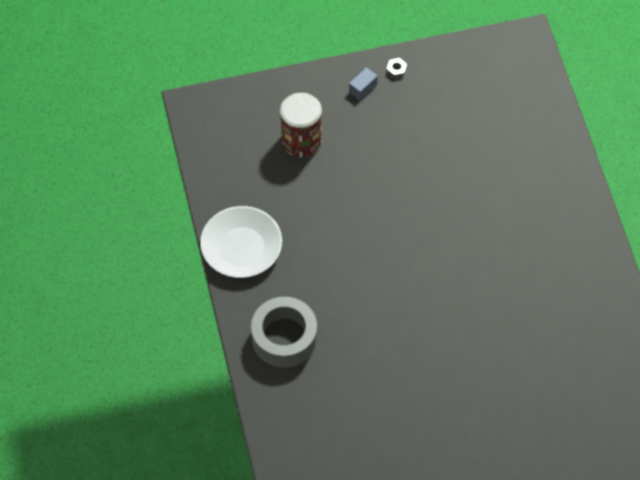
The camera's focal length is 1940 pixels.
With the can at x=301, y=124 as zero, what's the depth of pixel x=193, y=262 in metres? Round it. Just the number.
0.9
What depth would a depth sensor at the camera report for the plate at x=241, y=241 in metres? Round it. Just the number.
3.5
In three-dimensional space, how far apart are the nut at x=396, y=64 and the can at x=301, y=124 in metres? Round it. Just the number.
0.3
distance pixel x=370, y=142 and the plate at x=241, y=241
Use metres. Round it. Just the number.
0.3
